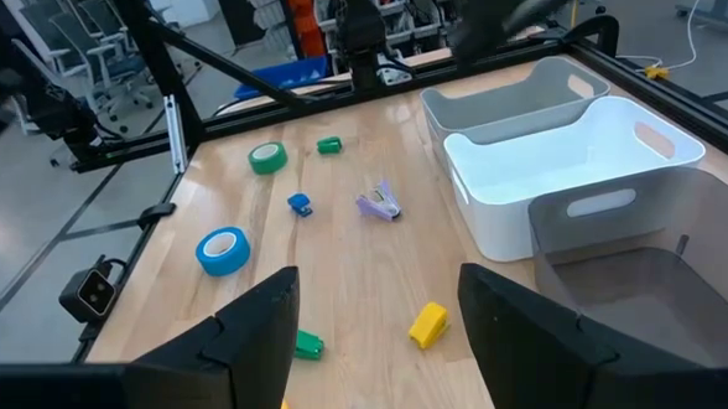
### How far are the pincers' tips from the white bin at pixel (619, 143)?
44 centimetres

